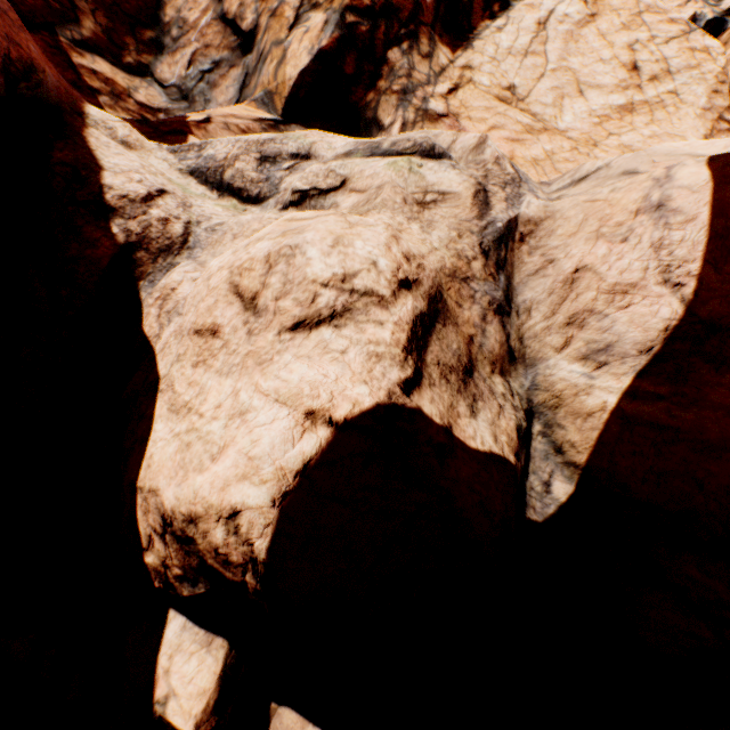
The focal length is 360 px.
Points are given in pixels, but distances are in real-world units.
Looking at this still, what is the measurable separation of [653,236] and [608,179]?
1356mm

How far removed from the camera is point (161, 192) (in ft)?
17.0

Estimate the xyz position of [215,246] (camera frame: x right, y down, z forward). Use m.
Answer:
(-1.99, -1.57, 4.84)

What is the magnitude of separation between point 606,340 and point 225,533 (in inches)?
129

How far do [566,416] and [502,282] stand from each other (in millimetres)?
1396

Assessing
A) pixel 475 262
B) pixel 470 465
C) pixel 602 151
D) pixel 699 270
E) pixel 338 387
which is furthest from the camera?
pixel 602 151

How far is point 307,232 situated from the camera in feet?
9.34

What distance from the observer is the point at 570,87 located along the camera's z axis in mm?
12891

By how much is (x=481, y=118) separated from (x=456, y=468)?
1335 centimetres

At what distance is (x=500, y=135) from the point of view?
456 inches

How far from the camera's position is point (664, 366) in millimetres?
2785

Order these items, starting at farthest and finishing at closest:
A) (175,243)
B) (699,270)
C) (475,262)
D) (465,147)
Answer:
(175,243) > (465,147) > (475,262) > (699,270)

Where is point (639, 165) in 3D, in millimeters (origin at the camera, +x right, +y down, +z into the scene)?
(2760, -2002, 3672)

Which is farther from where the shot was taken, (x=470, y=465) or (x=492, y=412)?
(x=492, y=412)

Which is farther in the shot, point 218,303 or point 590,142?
point 590,142

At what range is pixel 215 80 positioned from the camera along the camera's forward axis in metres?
14.2

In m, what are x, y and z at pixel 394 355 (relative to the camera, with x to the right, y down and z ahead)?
(0.19, -0.06, 2.43)

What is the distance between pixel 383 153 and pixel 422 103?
367 inches

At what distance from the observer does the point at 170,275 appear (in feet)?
14.9

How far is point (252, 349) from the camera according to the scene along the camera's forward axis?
2.64 m

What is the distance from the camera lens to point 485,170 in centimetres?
430

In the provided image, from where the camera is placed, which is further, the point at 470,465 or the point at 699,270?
the point at 699,270

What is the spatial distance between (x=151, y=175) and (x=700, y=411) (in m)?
6.94
